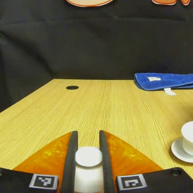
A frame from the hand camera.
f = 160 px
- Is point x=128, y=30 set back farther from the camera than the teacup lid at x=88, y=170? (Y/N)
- Y
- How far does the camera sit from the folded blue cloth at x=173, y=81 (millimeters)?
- ~621 mm
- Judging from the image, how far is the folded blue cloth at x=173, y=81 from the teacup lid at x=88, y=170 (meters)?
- ~0.636 m
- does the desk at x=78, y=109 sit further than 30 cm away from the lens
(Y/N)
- Y
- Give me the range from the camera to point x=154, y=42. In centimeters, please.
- ~62.6 cm
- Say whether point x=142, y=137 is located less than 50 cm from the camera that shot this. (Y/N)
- Y
